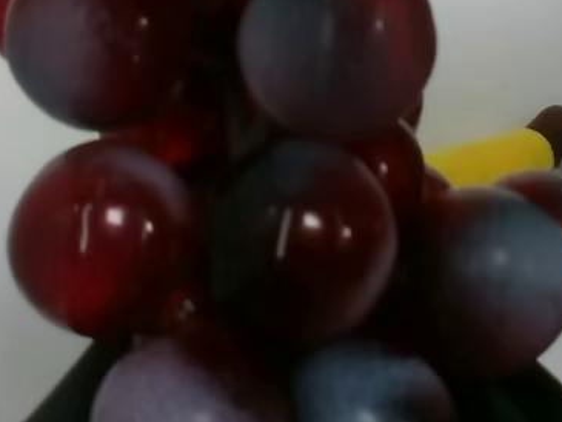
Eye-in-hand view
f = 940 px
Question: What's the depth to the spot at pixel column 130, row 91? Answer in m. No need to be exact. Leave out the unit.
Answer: 0.10

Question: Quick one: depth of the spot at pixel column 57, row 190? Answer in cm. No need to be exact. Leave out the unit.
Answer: 9

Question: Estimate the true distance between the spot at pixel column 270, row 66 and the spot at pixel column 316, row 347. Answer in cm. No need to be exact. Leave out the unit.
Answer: 3

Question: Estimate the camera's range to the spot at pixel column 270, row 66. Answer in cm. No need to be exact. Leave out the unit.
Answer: 9

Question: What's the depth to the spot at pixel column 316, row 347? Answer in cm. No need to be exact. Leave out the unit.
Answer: 9

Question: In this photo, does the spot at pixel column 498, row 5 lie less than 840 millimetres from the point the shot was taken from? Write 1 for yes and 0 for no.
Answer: 1

